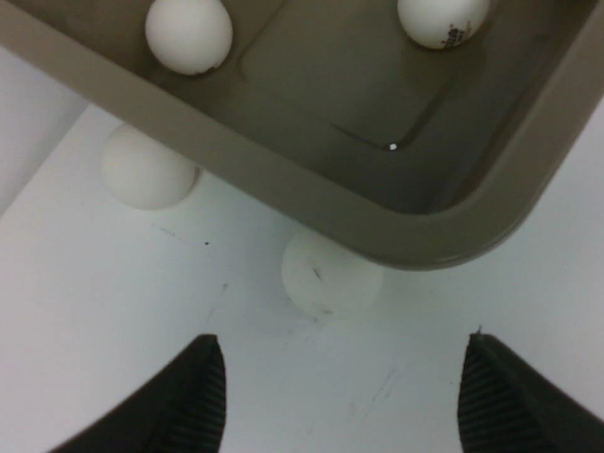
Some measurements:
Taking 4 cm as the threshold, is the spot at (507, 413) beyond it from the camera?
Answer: Yes.
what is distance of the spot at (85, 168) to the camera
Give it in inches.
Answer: 13.0 in.
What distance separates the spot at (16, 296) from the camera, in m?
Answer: 0.315 m.
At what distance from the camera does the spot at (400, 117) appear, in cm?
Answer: 26.1 cm.
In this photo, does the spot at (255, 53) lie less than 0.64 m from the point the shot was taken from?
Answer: Yes.
